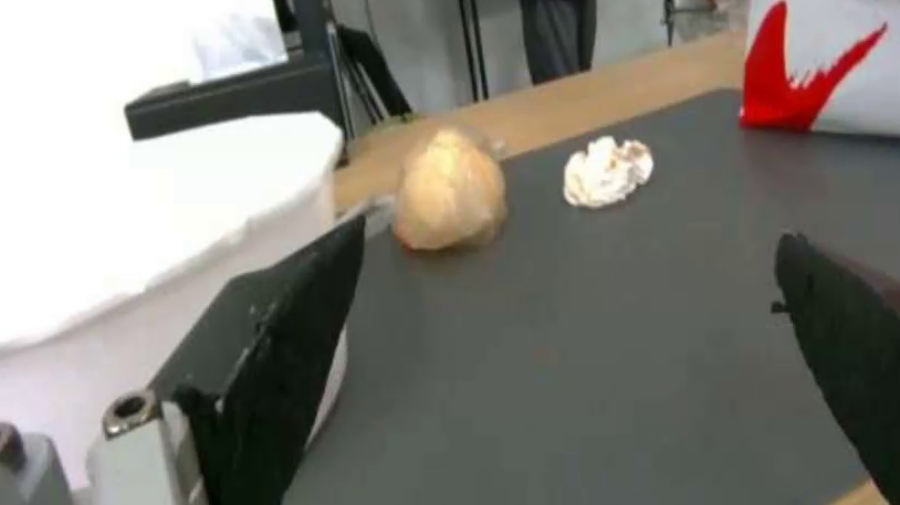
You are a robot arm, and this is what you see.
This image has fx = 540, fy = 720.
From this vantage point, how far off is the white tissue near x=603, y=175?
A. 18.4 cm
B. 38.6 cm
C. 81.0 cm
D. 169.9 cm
B.
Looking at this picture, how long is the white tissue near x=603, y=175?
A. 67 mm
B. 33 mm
A.
